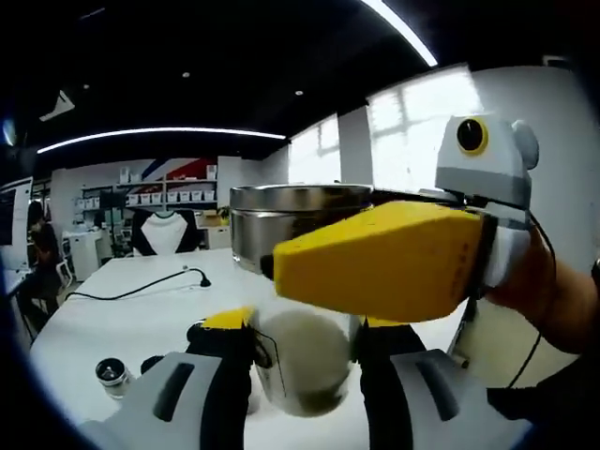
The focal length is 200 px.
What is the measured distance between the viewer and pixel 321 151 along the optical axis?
346.1 centimetres

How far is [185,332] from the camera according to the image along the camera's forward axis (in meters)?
0.285

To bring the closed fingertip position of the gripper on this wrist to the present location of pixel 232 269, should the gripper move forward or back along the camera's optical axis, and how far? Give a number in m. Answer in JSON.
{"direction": "forward", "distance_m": 0.593}

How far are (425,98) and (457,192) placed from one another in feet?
8.534

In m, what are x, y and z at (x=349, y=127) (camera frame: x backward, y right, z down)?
(-2.776, 0.676, -1.487)

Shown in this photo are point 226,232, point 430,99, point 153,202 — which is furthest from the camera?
point 153,202

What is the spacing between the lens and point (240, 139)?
4.573 metres

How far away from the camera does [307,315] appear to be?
69 mm

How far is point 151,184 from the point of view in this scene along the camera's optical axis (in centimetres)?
368.5

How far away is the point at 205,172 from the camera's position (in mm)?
4550

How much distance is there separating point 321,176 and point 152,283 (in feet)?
10.970

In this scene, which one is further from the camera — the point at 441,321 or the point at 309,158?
the point at 309,158

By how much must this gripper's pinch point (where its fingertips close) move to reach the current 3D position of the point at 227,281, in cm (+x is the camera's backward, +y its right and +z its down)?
(-45.9, -25.1, 13.8)

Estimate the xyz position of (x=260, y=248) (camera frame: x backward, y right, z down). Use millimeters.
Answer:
(-63, -15, 8)

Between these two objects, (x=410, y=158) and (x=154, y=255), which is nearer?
(x=154, y=255)

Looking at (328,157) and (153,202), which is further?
(153,202)

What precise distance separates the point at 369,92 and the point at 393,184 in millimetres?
1446

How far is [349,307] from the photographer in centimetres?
4.4

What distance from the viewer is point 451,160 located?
104 mm

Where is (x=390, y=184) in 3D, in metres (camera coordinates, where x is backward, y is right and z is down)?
(-2.355, 1.094, -0.506)

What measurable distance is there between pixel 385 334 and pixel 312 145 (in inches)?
154.49

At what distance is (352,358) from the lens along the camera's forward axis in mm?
81

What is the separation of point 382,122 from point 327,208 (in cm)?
285.3

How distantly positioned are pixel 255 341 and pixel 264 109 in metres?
3.801

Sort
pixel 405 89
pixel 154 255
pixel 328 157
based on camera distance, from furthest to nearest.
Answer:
pixel 328 157 > pixel 405 89 > pixel 154 255

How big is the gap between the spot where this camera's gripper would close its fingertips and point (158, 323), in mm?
383

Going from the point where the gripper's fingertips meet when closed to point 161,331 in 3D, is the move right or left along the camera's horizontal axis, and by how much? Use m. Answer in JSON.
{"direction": "left", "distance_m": 0.281}
